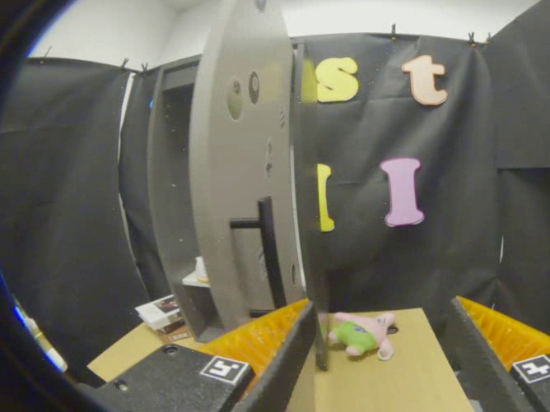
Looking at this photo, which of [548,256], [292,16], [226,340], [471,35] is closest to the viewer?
[226,340]

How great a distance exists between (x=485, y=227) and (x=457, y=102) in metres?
0.64

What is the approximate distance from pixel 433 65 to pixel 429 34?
0.22 meters

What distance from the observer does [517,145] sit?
0.65 meters

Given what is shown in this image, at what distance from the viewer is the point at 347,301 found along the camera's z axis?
3.602 feet

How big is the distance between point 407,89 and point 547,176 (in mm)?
697

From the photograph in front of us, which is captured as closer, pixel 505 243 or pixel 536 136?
pixel 536 136

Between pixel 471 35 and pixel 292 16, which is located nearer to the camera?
pixel 471 35

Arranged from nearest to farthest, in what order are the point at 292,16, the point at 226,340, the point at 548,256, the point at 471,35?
the point at 226,340 → the point at 548,256 → the point at 471,35 → the point at 292,16

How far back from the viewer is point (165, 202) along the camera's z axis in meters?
0.66

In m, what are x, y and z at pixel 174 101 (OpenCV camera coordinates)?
(-0.283, -0.289, 0.612)

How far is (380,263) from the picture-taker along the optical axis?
3.374ft

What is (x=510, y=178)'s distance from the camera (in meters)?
0.75

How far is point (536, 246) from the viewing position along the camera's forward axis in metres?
0.59

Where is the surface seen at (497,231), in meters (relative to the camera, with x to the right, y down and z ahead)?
(0.908, 0.129, 0.837)

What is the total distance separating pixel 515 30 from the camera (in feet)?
1.54

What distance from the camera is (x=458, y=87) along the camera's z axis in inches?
33.03

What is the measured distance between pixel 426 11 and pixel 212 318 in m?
1.75

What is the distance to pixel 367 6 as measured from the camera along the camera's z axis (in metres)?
0.95

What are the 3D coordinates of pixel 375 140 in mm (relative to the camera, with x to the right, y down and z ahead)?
(386, -306, 989)

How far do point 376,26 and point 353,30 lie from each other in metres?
0.11
